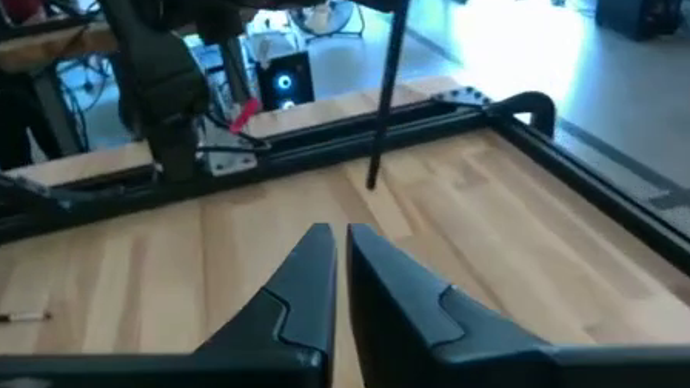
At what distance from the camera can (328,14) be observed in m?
3.507

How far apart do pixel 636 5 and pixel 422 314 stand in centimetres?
343.8

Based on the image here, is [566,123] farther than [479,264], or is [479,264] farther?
[566,123]

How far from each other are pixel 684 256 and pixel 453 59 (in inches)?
111.92

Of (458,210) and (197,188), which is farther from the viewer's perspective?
(197,188)

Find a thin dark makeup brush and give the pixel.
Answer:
[393,60]

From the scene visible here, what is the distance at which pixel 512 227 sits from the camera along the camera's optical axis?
0.451m

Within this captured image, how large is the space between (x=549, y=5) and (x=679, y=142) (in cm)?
205.4

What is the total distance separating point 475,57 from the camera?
304.8 cm

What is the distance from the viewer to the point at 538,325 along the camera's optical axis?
36.2 cm

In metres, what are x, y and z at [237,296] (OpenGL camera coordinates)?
(-0.089, -0.084, -0.413)

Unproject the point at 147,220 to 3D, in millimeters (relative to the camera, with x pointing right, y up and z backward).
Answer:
(-210, -28, -516)

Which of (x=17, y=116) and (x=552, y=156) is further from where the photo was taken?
(x=17, y=116)

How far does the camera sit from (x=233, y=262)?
1.471ft

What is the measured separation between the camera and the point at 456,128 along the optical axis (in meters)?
0.596

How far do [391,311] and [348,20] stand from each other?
374.9 centimetres

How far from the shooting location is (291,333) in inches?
2.48

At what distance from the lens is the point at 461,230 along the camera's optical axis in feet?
1.495
